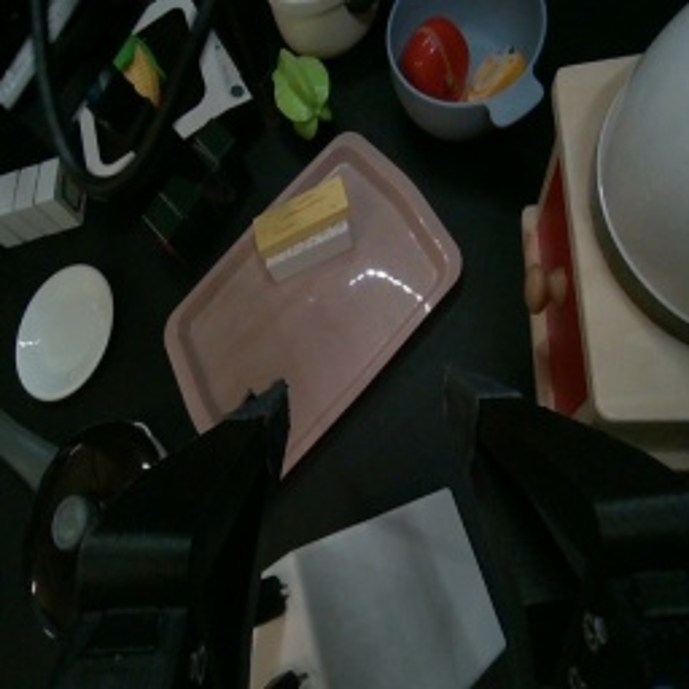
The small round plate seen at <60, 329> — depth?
383 mm

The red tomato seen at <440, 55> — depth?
320 mm

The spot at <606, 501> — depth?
72 mm

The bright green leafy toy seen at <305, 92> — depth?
356 mm

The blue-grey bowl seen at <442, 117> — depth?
311 mm

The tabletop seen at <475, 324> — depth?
307 mm

